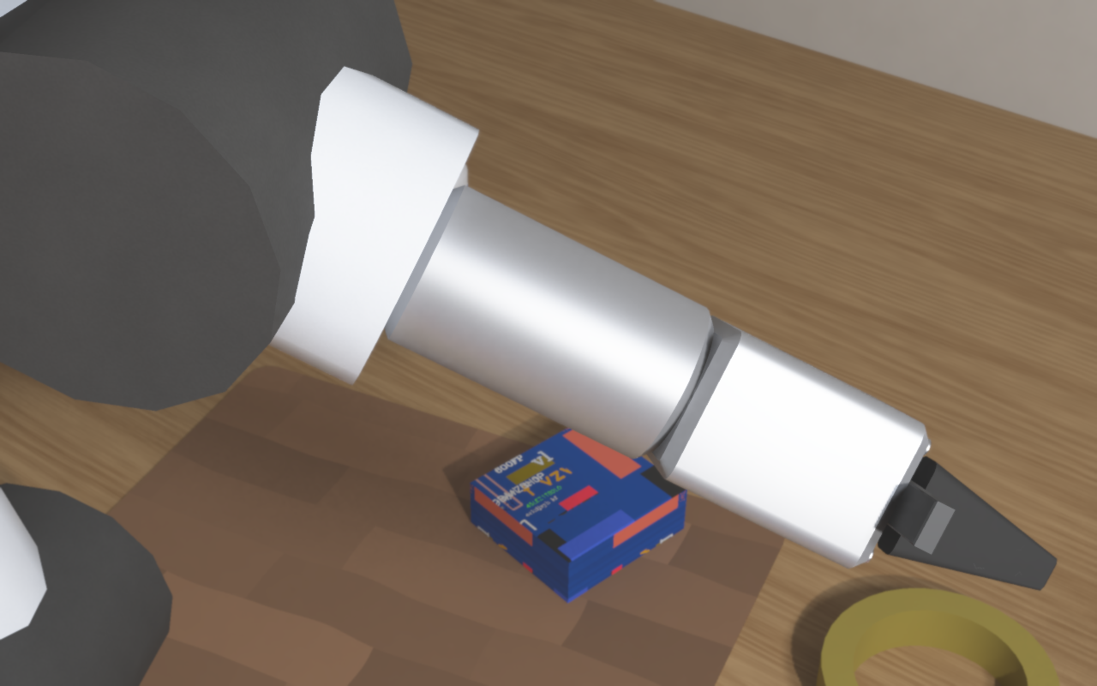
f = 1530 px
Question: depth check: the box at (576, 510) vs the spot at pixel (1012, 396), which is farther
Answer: The spot at pixel (1012, 396).

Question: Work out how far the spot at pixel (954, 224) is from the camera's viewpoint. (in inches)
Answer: Approx. 40in.

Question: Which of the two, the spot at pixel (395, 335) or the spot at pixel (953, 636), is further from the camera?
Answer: The spot at pixel (953, 636).

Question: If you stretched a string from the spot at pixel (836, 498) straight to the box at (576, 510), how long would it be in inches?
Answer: Approx. 14in.

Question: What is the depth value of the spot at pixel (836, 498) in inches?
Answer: Approx. 16in.

